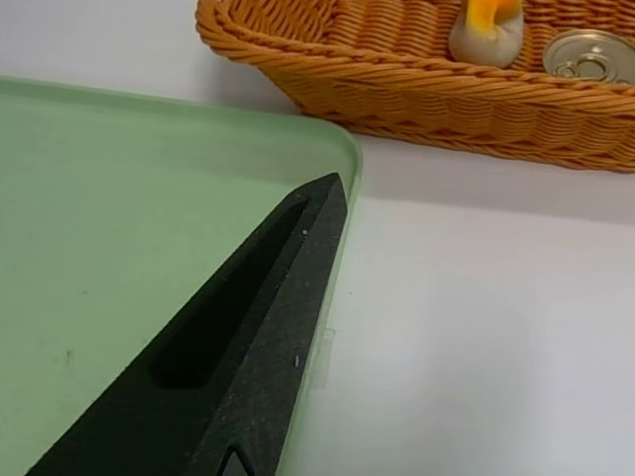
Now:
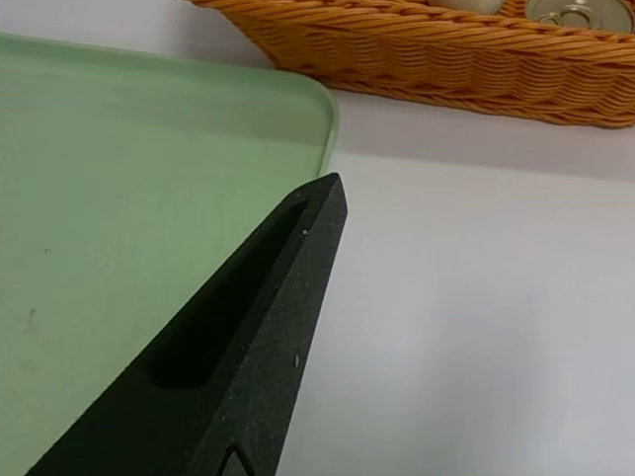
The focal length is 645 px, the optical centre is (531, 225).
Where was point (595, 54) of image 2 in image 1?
[612, 107]
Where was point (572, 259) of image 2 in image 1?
[587, 303]
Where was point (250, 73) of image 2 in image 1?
[278, 119]
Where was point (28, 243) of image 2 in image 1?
[66, 285]
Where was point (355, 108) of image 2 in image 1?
[377, 152]
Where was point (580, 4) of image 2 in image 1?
[596, 53]
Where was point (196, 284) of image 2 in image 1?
hidden
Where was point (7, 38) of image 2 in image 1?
[49, 85]
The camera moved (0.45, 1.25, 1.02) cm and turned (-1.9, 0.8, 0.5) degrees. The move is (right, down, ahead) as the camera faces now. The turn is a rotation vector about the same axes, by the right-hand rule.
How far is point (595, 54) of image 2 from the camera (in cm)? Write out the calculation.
Match in image 1: (612, 107)
Lens distortion: small
With the camera's turn undone = (612, 107) rotated by (1.9, -0.8, -0.5) degrees = (602, 84)
Shift in y = 84 − 54 = 30 px
Pixels from centre = 84 − 225 = -141 px
Depth = (focal length × move down − pixels from centre × move ahead) / shift = (645 × 1.25 − (-141) × 1.02) / 30 = (806.25 − (-143.82)) / 30 = 950.07 / 30 = 31.7 cm
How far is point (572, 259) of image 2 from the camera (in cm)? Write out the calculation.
Match in image 1: (587, 303)
Lens distortion: small
With the camera's turn undone = (587, 303) rotated by (1.9, -0.8, -0.5) degrees = (578, 281)
Shift in y = 281 − 259 = 22 px
Pixels from centre = 281 − 225 = 56 px
Depth = (focal length × move down − pixels from centre × move ahead) / shift = (645 × 1.25 − 56 × 1.02) / 22 = (806.25 − 57.12) / 22 = 749.13 / 22 = 34.1 cm
